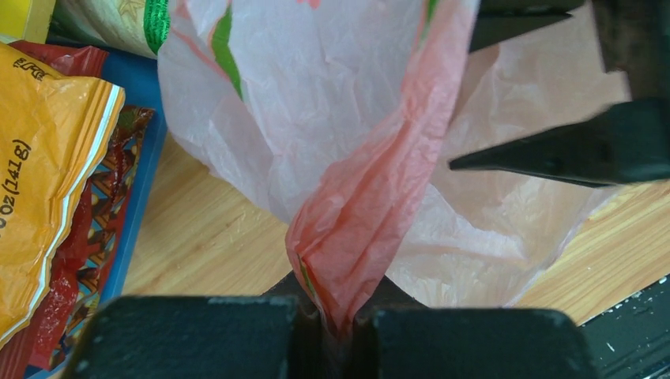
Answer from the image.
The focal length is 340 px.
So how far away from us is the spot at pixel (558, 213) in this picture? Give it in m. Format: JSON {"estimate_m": 0.275}
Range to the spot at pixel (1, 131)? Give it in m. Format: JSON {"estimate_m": 0.148}
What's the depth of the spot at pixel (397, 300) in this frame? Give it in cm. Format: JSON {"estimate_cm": 7.5}
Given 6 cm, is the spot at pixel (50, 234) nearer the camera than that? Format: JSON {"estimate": false}
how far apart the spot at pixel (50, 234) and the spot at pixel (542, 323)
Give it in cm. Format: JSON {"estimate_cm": 19.6}
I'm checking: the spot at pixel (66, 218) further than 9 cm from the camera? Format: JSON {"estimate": true}
